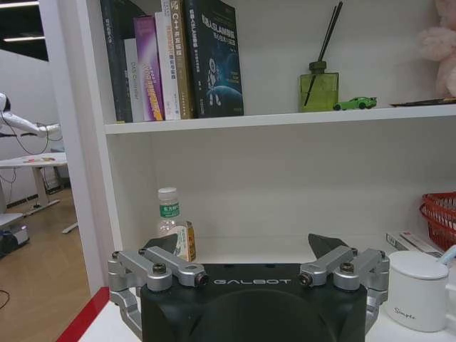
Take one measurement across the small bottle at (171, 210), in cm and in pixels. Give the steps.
Actual span ≈ 3.6 cm
Opposite edges: (160, 212), (178, 210)
Span in the image = √((178 - 160)² + (212 - 210)²) = 18 px
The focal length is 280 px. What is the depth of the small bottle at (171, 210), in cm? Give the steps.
Distance = focal length · actual span / span in the image = 280 · 3.6 / 18 = 56.0 cm
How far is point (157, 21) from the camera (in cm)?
51.2
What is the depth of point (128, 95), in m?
0.558
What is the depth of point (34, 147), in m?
3.824
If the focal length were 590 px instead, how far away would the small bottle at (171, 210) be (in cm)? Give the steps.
Distance = focal length · actual span / span in the image = 590 · 3.6 / 18 = 118.0 cm
